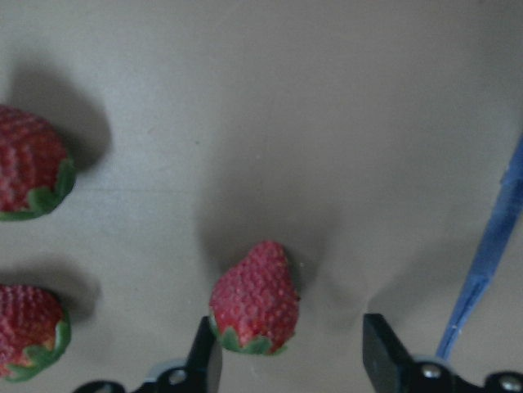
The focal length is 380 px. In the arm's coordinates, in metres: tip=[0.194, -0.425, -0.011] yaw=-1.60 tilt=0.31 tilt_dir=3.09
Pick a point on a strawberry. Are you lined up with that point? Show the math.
Strawberry: at (253, 304)
Where the gripper would land: (291, 334)
Gap right in the image ~ -0.013 m
Gap up in the image ~ 0.041 m
Image right, in the arm's axes = (cos(yaw), sin(yaw)) = (cos(-1.60), sin(-1.60)) = (-0.029, -1.000)
Image up, in the arm's axes = (-sin(yaw), cos(yaw)) = (1.000, -0.029)
Move = gap right * image right + gap up * image up = -0.013 * (-0.029, -1.000) + 0.041 * (1.000, -0.029) = (0.041, 0.012) m
New position = tip + move = (0.194, -0.425) + (0.041, 0.012) = (0.235, -0.413) m
Length of the move = sqrt(0.041**2 + 0.012**2) = 0.043 m
Lined up (within 0.02 m)? 0.043 >= 0.02, so no
